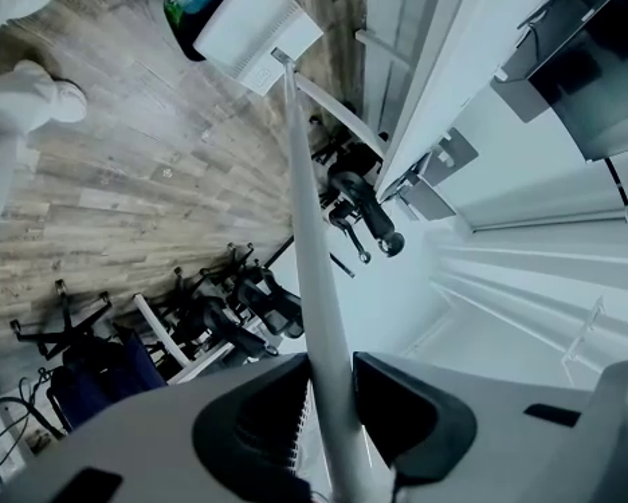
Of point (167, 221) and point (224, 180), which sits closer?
point (167, 221)

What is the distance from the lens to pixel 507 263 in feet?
4.499

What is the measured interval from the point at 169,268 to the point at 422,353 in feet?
11.938

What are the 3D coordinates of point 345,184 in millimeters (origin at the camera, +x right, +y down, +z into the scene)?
(241, -529, 1526)

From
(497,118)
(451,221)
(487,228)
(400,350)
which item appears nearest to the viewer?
(497,118)

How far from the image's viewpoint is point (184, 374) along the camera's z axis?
113.0 centimetres

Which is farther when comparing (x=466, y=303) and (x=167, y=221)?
(x=466, y=303)

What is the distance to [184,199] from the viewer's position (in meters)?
1.100

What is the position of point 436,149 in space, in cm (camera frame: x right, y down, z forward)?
(80.7, -69.4, 112.2)

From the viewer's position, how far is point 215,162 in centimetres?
107.3

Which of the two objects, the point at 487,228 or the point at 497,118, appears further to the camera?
the point at 487,228

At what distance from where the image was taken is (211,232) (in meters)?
1.604

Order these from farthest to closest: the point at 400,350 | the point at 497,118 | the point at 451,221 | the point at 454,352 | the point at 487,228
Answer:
the point at 400,350
the point at 454,352
the point at 451,221
the point at 487,228
the point at 497,118

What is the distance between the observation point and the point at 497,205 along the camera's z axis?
54.02 inches

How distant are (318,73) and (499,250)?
213.7cm

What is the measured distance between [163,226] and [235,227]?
76.8 cm

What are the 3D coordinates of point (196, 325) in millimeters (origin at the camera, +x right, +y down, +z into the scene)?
(-998, 614, 1552)

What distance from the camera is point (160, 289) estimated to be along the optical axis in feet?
5.060

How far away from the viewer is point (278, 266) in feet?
11.846

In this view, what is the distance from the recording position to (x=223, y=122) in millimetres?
886

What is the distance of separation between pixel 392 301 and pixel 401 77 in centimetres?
305.5

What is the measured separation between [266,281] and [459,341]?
120.38 inches

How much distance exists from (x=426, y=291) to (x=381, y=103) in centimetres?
285.6
